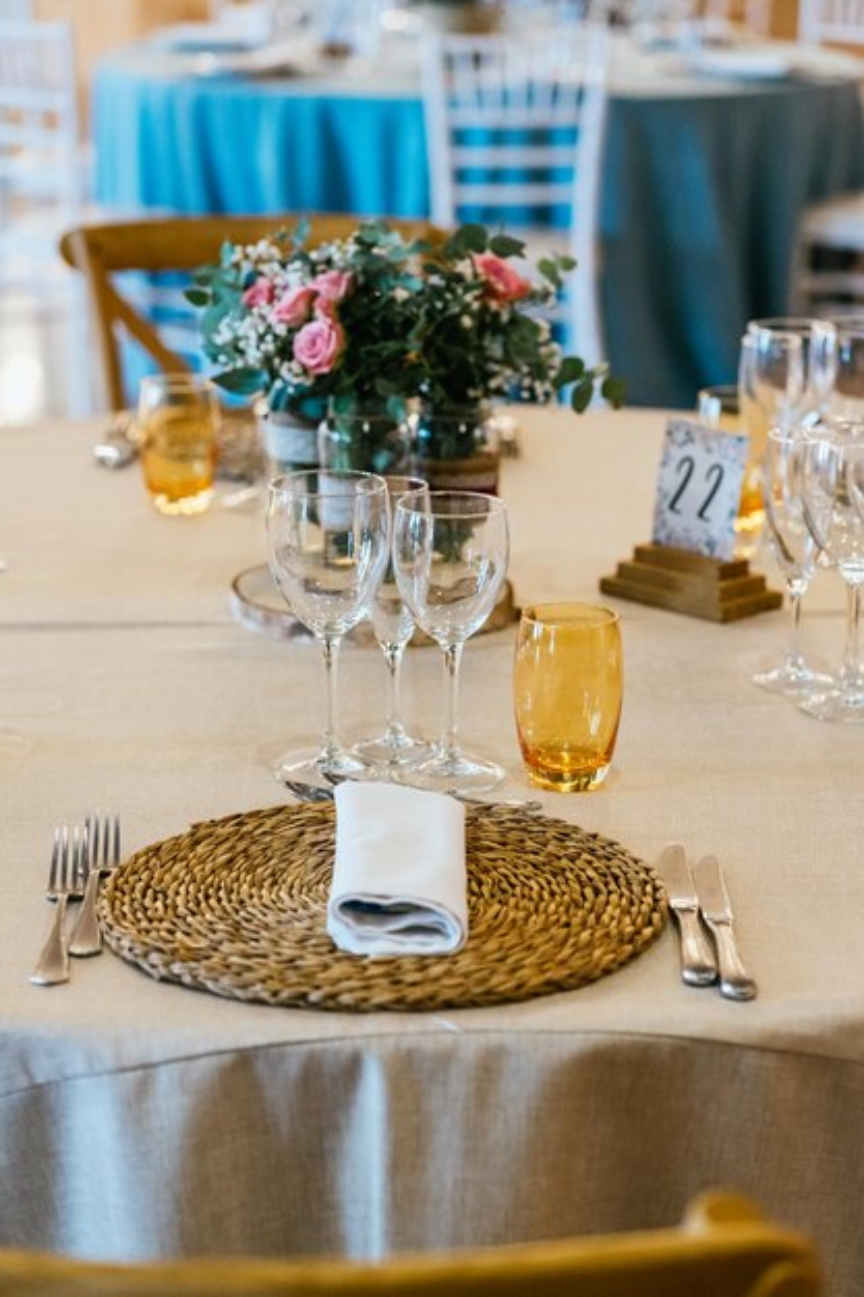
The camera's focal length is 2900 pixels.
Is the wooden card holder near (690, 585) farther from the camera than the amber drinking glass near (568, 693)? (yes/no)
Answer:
Yes.
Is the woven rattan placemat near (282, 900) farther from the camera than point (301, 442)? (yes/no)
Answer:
No.
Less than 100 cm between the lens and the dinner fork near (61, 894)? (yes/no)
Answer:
No.
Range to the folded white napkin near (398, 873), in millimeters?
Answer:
Around 1802 mm.
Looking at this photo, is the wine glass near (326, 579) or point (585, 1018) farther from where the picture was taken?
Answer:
The wine glass near (326, 579).
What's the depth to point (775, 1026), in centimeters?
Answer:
Around 171.8 cm.
